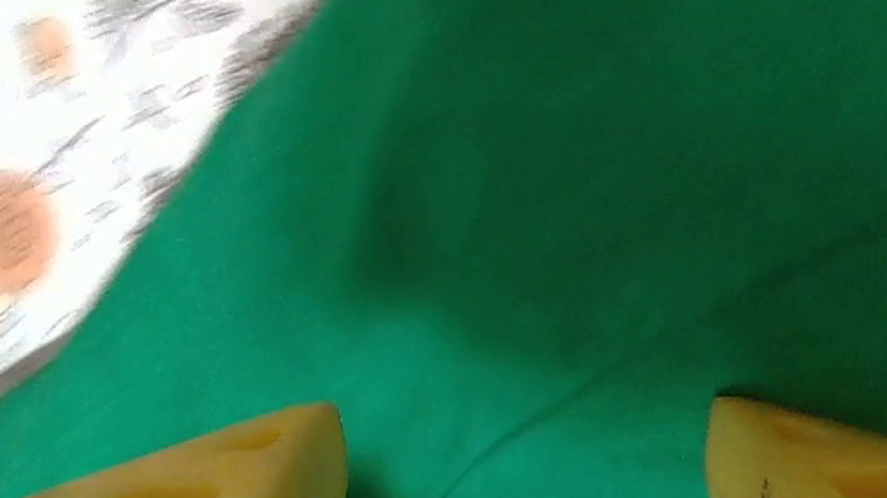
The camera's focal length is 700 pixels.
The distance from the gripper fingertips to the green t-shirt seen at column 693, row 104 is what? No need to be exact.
Approximately 5 centimetres
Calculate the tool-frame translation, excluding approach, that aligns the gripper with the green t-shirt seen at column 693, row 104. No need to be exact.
Right: 2 centimetres, up: 4 centimetres
